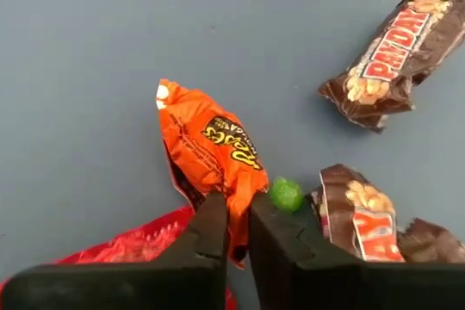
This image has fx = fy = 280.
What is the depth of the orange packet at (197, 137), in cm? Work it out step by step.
True size ≈ 6.1 cm
Endpoints: (165, 79), (246, 223)
Size in the image = √((246 - 165)² + (223 - 79)²) = 165 px
Depth = focal length × true size / size in the image = 280 × 6.1 / 165 = 10.4 cm
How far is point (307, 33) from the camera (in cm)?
15.8
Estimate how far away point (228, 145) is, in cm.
10.3
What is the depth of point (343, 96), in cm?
13.0
